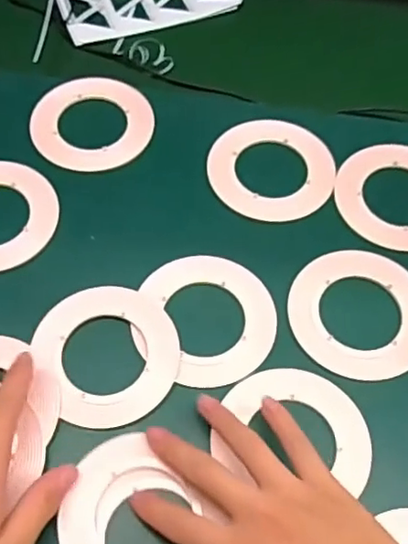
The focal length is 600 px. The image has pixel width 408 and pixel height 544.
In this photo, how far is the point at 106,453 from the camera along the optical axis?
0.38 meters

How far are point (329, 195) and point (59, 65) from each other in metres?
0.28

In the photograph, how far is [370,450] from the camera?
39.0 centimetres

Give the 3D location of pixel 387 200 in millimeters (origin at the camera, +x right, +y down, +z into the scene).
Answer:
(145, -56, 492)

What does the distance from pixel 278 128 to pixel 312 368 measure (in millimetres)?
214

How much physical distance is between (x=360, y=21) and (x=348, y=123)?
0.487 ft

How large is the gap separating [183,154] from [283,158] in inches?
3.23

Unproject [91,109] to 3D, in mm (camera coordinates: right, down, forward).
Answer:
(-96, -138, 525)

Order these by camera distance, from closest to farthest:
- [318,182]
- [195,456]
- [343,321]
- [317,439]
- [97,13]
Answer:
[195,456] < [317,439] < [343,321] < [318,182] < [97,13]

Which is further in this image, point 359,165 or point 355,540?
point 359,165

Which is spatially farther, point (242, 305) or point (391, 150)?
point (391, 150)

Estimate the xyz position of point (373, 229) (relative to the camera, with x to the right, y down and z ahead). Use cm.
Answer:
(13.1, -3.2, 47.8)

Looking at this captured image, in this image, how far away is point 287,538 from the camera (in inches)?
11.82

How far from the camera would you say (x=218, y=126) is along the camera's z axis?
52.2 centimetres

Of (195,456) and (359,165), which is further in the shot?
(359,165)

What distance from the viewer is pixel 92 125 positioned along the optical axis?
1.695 feet

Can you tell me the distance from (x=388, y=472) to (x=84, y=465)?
0.20m

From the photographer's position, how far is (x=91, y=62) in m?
0.57

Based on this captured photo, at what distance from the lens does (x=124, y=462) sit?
37.6 cm

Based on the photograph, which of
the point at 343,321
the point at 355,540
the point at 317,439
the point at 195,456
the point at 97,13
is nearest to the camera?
the point at 355,540

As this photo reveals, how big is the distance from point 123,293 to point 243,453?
150 millimetres

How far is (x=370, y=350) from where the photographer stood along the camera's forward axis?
0.42 m

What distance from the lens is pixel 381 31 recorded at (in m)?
0.63
